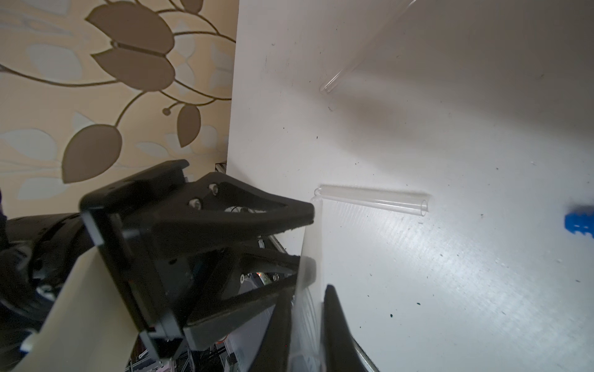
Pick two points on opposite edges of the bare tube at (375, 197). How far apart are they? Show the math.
Physical size ~ 14.0 cm
Edges: (318, 188), (427, 206)
Apparent size = sqrt((427 - 318)**2 + (206 - 188)**2) = 110 px
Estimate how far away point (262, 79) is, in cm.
39.0
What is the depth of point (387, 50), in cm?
21.2
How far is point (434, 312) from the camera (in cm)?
20.3
